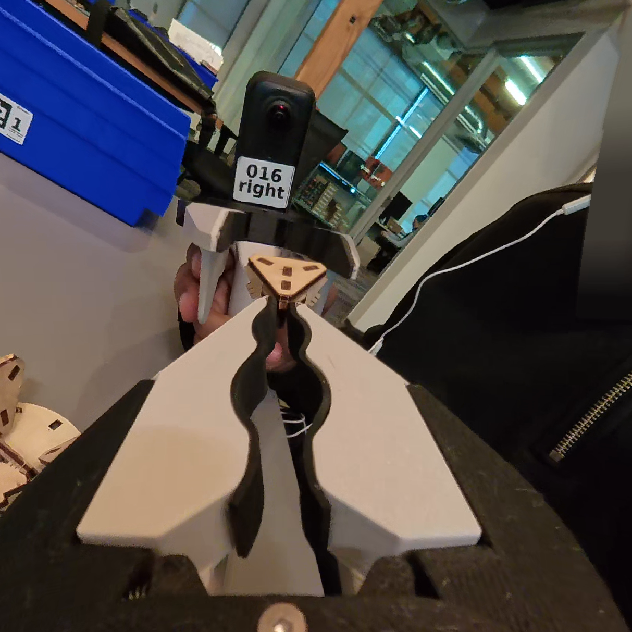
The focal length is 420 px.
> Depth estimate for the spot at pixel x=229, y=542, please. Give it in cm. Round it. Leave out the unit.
7
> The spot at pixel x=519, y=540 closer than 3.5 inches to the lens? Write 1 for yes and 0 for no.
1
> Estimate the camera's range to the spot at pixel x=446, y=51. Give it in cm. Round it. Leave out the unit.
516
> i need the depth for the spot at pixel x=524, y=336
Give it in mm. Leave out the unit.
275
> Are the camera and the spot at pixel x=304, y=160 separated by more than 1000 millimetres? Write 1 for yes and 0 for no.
1
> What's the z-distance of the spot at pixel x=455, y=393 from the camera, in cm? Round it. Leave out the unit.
28
